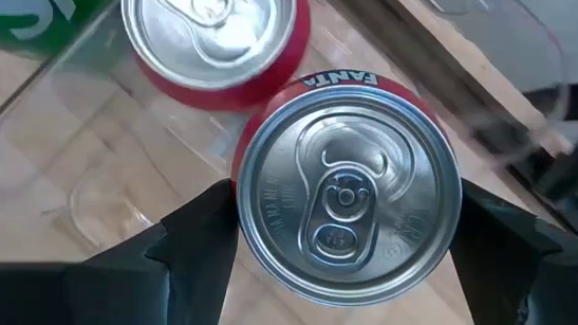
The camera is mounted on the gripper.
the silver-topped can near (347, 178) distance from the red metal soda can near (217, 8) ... 6.7 cm
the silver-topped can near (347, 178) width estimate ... 5.3 cm
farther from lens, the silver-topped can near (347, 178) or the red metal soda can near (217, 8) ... The red metal soda can
